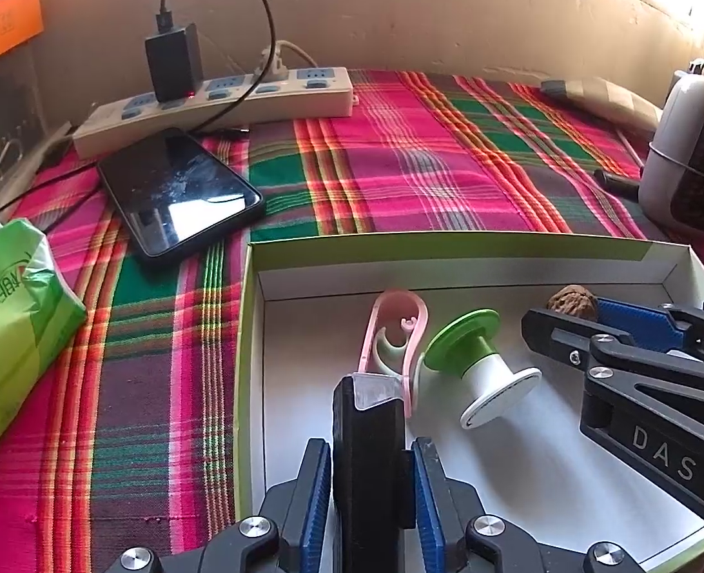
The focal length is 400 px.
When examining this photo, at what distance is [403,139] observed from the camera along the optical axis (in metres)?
0.294

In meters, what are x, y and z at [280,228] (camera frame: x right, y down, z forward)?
(-0.038, -0.032, 0.211)

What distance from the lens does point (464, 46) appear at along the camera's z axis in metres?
0.433

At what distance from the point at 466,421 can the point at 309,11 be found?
459mm

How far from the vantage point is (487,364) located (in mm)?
127

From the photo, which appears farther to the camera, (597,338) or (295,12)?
(295,12)

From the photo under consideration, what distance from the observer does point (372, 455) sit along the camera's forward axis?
10.0 cm

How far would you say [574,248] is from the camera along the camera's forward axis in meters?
0.170

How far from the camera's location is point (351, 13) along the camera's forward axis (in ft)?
1.283

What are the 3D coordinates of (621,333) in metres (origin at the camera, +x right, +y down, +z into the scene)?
(0.089, 0.012, 0.109)

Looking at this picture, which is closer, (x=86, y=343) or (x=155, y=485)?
(x=155, y=485)

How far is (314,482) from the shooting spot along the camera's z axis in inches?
3.56

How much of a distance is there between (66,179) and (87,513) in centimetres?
28.5

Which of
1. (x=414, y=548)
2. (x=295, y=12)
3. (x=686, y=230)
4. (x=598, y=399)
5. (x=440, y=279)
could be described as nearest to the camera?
(x=598, y=399)

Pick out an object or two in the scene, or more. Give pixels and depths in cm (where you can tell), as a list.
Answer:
- white box (254, 362)
- black block (370, 492): 9.4 cm

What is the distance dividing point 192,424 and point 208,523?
0.129ft

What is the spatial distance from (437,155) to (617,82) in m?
0.466

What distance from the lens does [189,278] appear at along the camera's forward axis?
188 millimetres
